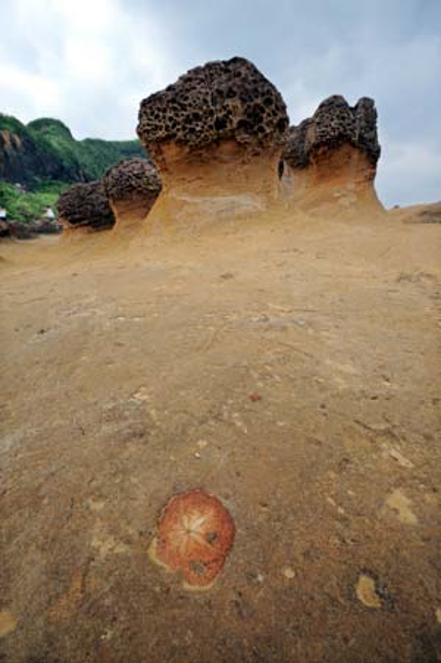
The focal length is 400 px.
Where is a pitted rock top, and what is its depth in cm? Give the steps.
Pixel: (215, 108)
Edge pixels: (140, 116), (282, 100)
Span in the image = √((282 − 140)² + (116 − 100)²) = 143 px
True span ≈ 166.7 cm
Distance = focal length × true span ÷ span in the image = 400 × 166.7 ÷ 143 = 466.3 cm
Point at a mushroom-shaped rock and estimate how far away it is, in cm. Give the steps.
Pixel: (215, 141)
Edge pixels: (191, 224), (235, 58)
Span in the image = √((235 − 191)² + (224 − 58)²) = 172 px
True span ≈ 203.9 cm
Distance = focal length × true span ÷ span in the image = 400 × 203.9 ÷ 172 = 474.2 cm
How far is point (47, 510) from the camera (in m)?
1.44
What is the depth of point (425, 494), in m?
1.47
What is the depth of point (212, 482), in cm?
148.8
